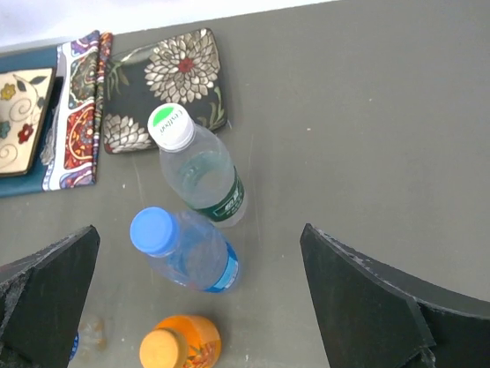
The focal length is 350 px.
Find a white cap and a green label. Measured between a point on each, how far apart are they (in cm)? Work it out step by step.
White cap: at (169, 123), depth ≈ 25.3 cm
Green label: at (220, 212), depth ≈ 36.1 cm
Gap in the image plane ≈ 8.3 cm
Depth gap = 36.1 - 25.3 = 10.8 cm
Straight-line distance = √(gap in the image plane² + depth gap²) = √(8.3² + 10.8²) = 13.6 cm
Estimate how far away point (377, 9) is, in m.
0.51
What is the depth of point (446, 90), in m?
0.45
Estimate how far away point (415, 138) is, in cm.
43.2
